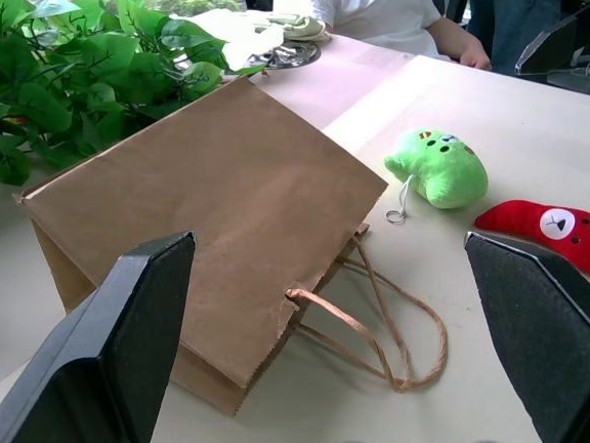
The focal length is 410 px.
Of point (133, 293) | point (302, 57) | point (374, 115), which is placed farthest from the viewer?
point (302, 57)

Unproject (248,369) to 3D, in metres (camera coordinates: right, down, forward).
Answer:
(-0.023, 0.074, 0.200)

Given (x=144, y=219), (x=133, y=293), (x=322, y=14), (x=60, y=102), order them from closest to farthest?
(x=133, y=293), (x=144, y=219), (x=60, y=102), (x=322, y=14)

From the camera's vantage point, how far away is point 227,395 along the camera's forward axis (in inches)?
8.12

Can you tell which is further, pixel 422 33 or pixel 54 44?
pixel 422 33

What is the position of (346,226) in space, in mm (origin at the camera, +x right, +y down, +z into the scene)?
(37, 4, 288)

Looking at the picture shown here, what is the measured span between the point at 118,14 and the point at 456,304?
47.6cm

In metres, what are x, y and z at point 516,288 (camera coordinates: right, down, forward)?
(0.045, 0.014, 0.081)

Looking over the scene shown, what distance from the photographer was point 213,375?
0.661 ft

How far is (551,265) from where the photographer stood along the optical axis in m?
0.07

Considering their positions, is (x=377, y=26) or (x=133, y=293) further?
(x=377, y=26)

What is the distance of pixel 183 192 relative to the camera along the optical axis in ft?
0.82

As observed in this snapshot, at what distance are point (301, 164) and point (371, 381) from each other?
0.16 meters

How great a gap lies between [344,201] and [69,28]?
383 millimetres

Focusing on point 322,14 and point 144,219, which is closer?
point 144,219

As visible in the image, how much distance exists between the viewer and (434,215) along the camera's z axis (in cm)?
36.1

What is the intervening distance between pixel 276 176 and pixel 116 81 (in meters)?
0.25

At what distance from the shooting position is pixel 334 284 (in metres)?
0.29

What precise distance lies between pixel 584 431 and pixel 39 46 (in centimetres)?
49.8

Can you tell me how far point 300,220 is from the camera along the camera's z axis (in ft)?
0.90

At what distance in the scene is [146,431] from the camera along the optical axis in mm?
72

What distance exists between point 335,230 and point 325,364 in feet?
0.29

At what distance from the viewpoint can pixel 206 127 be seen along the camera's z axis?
0.29m
